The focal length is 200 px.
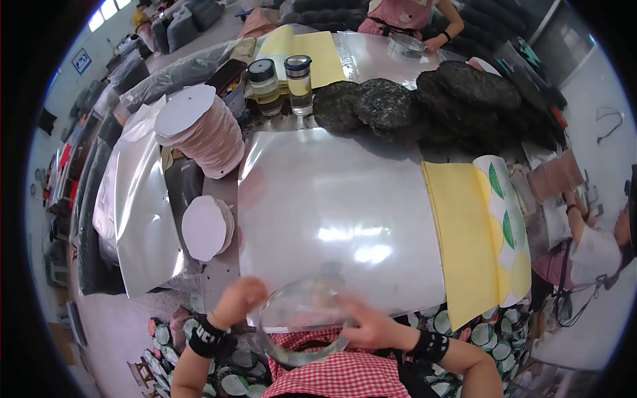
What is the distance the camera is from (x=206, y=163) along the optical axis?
0.443m

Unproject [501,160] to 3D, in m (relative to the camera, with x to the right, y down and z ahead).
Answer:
(0.594, -0.182, 0.539)

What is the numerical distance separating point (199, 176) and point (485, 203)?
0.881 metres

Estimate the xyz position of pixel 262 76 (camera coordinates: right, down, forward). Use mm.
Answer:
(-197, -359, 429)

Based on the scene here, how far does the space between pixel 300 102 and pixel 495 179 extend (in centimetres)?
65.7

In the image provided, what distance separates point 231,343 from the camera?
38.78 inches

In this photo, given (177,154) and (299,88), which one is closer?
(299,88)

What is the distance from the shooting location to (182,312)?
1.084 meters

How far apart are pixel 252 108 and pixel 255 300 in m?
0.599

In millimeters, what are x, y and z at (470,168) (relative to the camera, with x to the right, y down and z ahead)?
(435, -138, 549)

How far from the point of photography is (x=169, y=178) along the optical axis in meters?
0.494

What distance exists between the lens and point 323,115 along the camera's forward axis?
0.561 metres

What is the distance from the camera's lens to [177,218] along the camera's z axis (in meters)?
0.470

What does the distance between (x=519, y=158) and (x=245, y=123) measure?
1133mm

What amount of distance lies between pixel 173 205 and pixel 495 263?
1.007m

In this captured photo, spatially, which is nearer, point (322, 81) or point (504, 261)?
point (504, 261)

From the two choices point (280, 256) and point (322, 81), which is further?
point (322, 81)

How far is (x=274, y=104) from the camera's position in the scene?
58.2 centimetres

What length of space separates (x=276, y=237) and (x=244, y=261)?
0.105 metres

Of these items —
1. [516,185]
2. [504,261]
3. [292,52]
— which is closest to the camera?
[504,261]

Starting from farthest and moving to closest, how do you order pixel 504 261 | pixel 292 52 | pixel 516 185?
pixel 292 52
pixel 516 185
pixel 504 261

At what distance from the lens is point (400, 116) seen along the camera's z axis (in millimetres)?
503

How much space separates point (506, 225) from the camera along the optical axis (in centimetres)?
46.1
